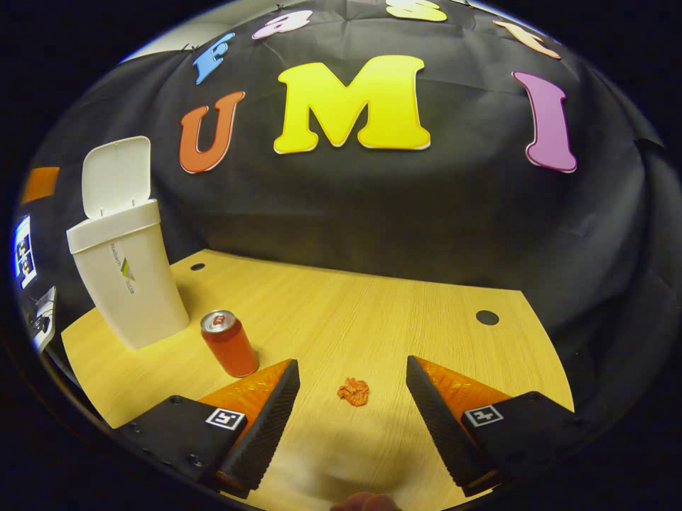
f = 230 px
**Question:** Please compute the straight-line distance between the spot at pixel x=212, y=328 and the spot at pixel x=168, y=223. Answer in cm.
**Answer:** A string stretched from the spot at pixel x=212, y=328 to the spot at pixel x=168, y=223 would measure 81.2cm.

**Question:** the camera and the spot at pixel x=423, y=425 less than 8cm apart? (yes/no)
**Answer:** no

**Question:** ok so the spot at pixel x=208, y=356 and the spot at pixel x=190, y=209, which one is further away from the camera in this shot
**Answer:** Of the spot at pixel x=208, y=356 and the spot at pixel x=190, y=209, the one farther from the camera is the spot at pixel x=190, y=209.

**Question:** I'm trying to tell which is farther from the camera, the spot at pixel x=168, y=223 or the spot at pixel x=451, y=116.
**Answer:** Of the spot at pixel x=168, y=223 and the spot at pixel x=451, y=116, the one sitting further away is the spot at pixel x=168, y=223.

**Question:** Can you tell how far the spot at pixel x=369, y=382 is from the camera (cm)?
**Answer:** Measured from the camera, the spot at pixel x=369, y=382 is 27.5cm away.

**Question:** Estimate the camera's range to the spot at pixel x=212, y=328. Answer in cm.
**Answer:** From where the picture was taken, the spot at pixel x=212, y=328 is about 23.8cm away.

